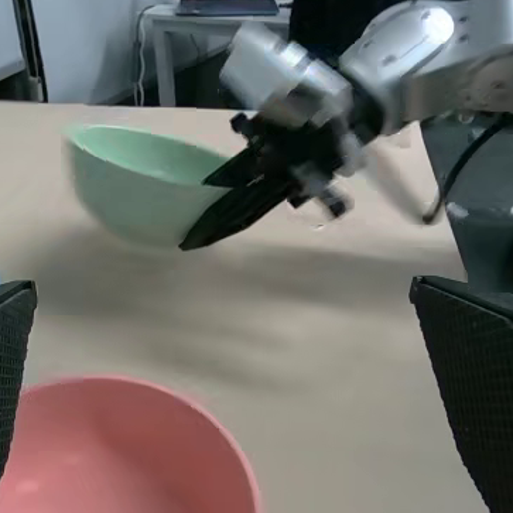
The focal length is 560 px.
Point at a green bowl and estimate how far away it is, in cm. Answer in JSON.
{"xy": [137, 180], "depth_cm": 32.1}
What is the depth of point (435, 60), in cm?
30.0
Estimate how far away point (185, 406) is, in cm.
23.2
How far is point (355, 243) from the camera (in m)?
0.412
